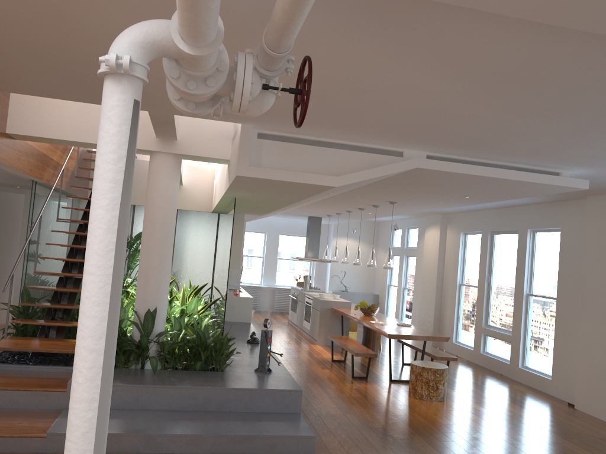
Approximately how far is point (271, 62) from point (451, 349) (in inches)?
358

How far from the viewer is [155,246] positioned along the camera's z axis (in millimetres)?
5349

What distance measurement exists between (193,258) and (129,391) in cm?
514

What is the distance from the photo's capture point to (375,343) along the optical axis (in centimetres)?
965

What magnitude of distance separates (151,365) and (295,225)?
978 cm

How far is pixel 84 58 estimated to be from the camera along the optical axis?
313cm

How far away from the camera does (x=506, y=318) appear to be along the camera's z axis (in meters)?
8.58

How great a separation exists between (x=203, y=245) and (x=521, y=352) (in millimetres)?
5695

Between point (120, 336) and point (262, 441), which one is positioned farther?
point (120, 336)

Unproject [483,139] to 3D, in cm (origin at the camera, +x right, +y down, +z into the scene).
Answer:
(147, -71, 426)

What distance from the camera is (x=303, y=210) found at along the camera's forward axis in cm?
1064

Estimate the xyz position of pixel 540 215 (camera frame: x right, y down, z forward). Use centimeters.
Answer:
(356, -17, 787)

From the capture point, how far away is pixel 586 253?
670 cm

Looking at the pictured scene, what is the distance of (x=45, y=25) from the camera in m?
2.68

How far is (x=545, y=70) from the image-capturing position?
2692 mm

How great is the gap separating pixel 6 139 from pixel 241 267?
6986 mm

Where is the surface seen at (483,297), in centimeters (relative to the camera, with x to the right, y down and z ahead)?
(315, 123, 916)

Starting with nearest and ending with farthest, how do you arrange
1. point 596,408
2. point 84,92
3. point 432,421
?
point 84,92, point 432,421, point 596,408

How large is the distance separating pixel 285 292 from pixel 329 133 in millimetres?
10357

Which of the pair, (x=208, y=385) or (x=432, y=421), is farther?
(x=432, y=421)

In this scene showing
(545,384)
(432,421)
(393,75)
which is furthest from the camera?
(545,384)

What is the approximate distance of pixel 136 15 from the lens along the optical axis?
2457 millimetres

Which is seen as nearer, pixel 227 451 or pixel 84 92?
pixel 84 92
